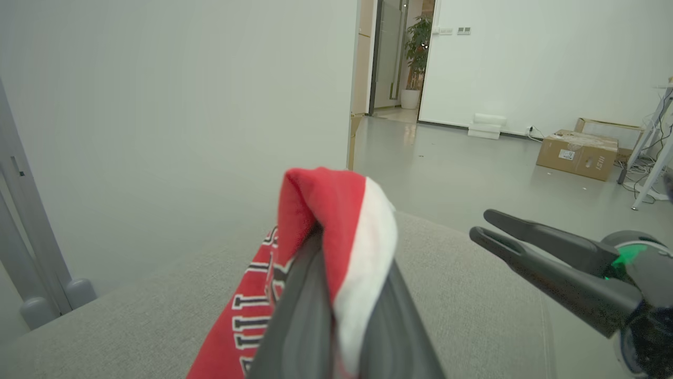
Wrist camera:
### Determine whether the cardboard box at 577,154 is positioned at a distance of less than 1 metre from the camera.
no

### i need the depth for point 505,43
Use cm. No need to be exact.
324 centimetres

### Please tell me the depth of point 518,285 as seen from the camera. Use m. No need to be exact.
0.37 metres

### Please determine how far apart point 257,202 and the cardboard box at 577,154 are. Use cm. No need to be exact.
294 centimetres

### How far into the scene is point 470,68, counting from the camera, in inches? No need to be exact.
137 inches

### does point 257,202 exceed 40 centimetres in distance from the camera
yes

